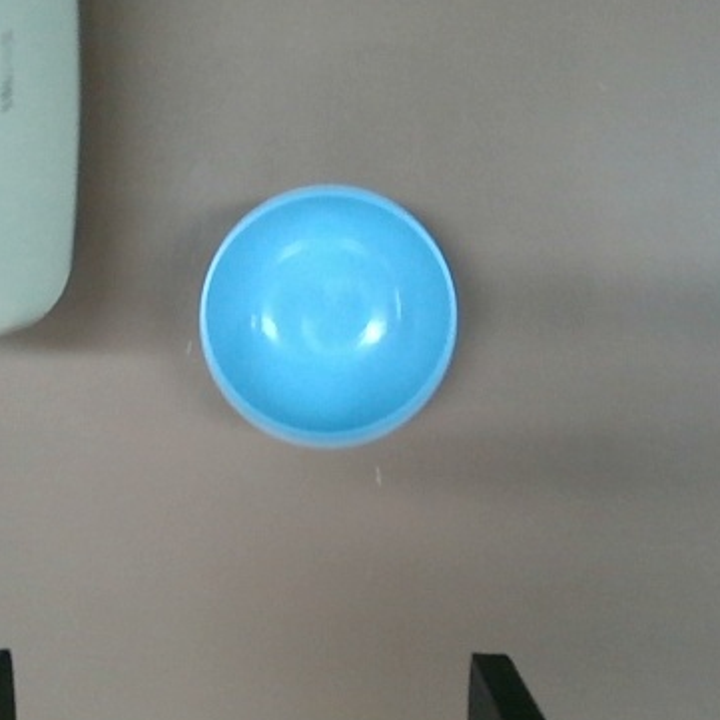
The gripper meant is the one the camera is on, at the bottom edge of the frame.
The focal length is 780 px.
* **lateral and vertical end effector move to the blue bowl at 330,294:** 1.3 in right; 4.0 in up.
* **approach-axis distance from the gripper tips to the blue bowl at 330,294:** 11.1 in.
